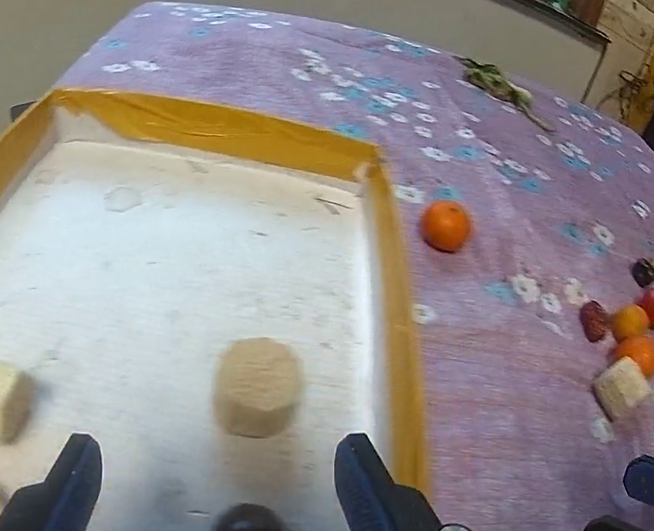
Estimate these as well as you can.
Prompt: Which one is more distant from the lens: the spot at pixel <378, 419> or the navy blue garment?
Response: No navy blue garment in view, so I can't say.

Prompt: Distance from the round cork block at <259, 387> to the spot at pixel <350, 3> in cm?
Response: From the spot at pixel <350, 3> to the round cork block at <259, 387> it is 127.4 centimeters.

Prompt: What's the 3D distance the yellow-edged tray at <101, 117> to the spot at pixel <226, 159> in cm?
Response: The vector from the yellow-edged tray at <101, 117> to the spot at pixel <226, 159> has a length of 9.1 centimeters.

